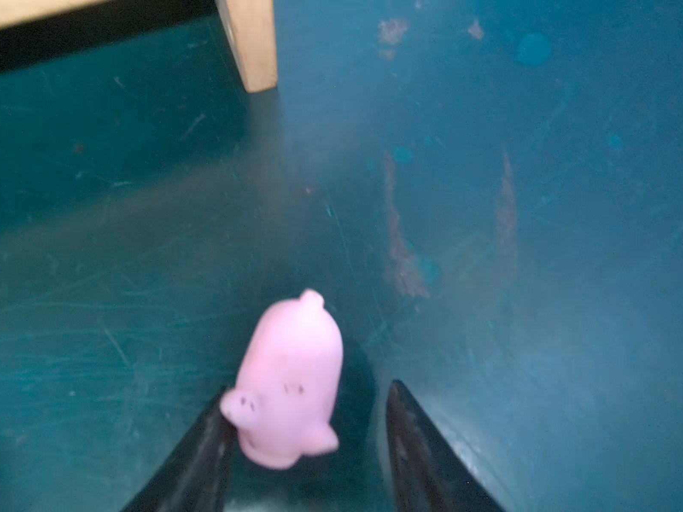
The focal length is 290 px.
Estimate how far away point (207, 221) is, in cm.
11.5
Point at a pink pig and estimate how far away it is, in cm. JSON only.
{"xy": [280, 402], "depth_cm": 8.0}
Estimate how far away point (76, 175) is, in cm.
11.6
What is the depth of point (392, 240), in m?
0.12
